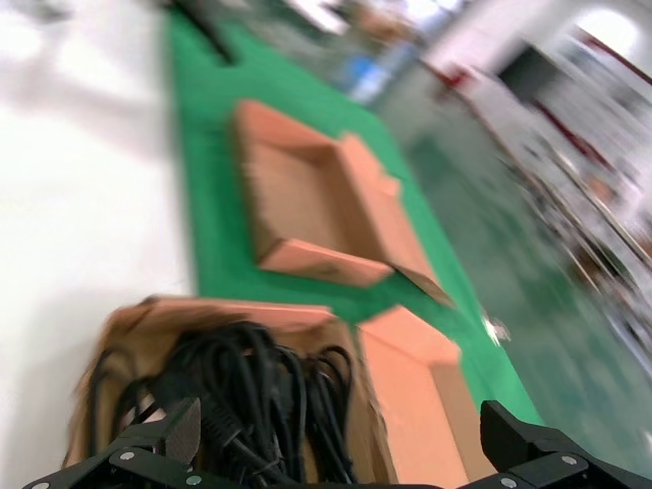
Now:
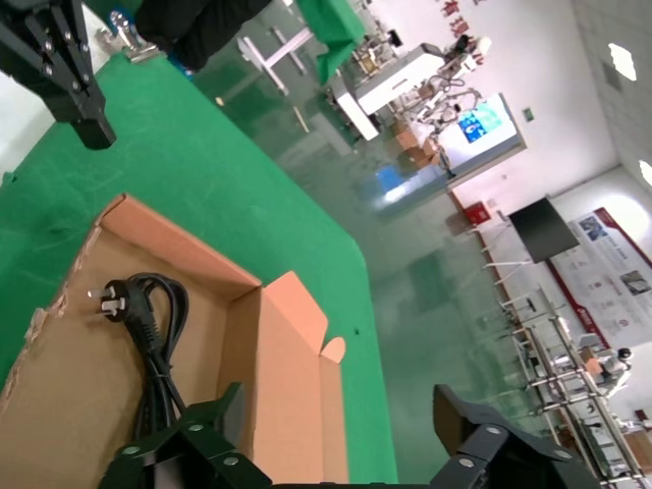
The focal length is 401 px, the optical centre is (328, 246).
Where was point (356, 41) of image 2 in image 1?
out of view
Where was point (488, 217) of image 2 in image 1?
[468, 76]
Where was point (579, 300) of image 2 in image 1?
[574, 130]
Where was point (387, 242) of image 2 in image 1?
hidden
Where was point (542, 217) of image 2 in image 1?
[523, 59]
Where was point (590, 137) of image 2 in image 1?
out of view
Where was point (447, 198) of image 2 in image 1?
[424, 70]
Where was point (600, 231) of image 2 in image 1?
[582, 53]
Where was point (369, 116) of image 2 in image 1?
[324, 6]
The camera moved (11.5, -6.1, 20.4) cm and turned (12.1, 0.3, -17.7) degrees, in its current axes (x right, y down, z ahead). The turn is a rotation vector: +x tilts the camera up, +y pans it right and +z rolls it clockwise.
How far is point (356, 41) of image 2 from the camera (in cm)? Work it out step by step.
Same point in image 1: out of view, so can't triangulate
Estimated depth ≈ 305.5 cm
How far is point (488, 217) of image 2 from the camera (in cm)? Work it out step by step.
Same point in image 1: (468, 76)
Lens distortion: small
Corrected for the turn = (468, 76) rotated by (-12.1, -0.3, 17.7) degrees = (489, 214)
Shift in y = 214 - 217 = -3 px, too small to triangulate
Estimated depth ≈ 680.0 cm
